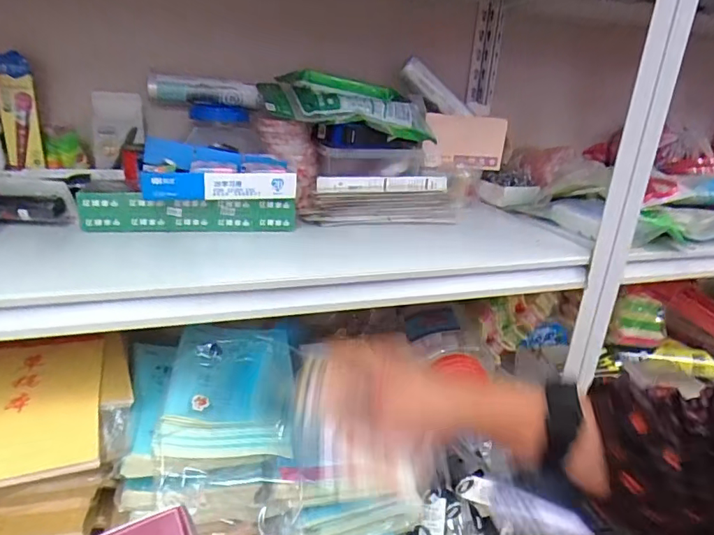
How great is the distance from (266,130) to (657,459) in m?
0.75

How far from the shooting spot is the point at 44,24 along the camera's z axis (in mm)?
844

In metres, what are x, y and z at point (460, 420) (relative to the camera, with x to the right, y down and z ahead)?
(0.078, 0.116, 0.368)

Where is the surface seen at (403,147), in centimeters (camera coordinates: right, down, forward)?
(8.7, -22.6, 91.4)

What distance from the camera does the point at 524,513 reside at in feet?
1.11

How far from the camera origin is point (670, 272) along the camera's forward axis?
0.83m

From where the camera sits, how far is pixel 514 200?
40.44 inches

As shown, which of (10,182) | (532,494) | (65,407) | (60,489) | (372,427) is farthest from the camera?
(10,182)

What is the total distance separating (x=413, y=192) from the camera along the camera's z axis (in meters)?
0.90

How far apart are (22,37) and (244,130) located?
428mm

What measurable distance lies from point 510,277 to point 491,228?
0.654ft

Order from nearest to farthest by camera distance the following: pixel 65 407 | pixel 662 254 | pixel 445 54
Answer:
pixel 65 407 → pixel 662 254 → pixel 445 54

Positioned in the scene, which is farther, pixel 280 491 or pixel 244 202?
pixel 244 202

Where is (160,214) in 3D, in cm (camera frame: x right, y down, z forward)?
(-30.2, -8.1, 74.9)

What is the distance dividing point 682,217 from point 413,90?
529mm

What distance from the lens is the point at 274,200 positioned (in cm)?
76.5

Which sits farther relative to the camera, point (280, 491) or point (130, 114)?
point (130, 114)

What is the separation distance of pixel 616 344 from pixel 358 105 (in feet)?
3.15

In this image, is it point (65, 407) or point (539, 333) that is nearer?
point (65, 407)

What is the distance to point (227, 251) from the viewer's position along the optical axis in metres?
0.80

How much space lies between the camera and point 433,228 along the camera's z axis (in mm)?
886

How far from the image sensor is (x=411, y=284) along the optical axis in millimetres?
678

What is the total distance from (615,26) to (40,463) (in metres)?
1.09
